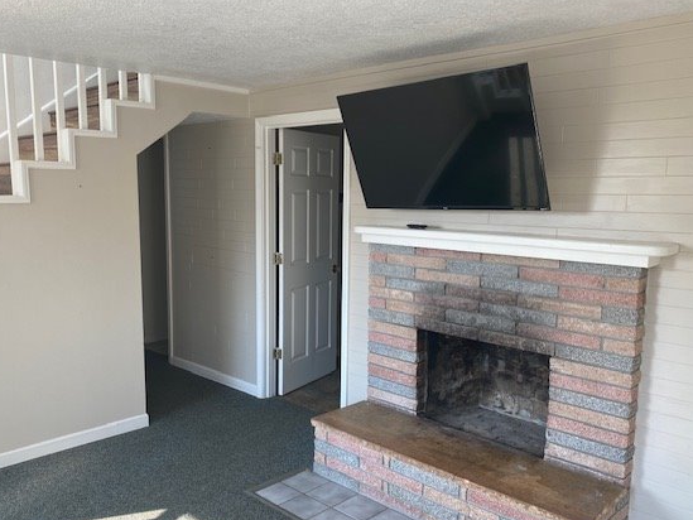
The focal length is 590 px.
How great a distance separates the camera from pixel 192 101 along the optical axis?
380 cm

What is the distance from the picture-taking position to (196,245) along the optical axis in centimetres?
467

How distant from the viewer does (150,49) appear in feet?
9.61

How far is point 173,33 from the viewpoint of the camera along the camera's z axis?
262cm

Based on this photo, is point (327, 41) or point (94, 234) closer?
point (327, 41)

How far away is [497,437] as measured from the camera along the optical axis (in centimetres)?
298

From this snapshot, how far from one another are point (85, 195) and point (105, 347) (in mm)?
925

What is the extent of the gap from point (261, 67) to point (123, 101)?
0.85m

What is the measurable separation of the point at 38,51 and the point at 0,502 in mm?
2235

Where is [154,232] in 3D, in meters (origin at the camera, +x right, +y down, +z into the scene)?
(-1.84, -0.26, 5.60)

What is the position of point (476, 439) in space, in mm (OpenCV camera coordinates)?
(629, 873, 2877)

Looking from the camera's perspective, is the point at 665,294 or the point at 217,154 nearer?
the point at 665,294

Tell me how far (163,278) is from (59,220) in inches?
95.0

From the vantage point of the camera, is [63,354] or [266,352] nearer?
[63,354]

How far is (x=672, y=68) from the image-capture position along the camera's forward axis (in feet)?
7.91

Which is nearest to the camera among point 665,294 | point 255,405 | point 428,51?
point 665,294

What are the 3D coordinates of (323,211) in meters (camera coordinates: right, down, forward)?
(-0.18, -0.38, 4.59)

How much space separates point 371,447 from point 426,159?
4.63 ft

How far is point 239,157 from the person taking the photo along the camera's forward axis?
13.9 feet

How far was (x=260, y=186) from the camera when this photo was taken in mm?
4127

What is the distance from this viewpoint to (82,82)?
10.9 ft

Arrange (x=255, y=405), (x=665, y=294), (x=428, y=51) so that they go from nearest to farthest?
(x=665, y=294), (x=428, y=51), (x=255, y=405)

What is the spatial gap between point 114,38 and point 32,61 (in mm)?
751
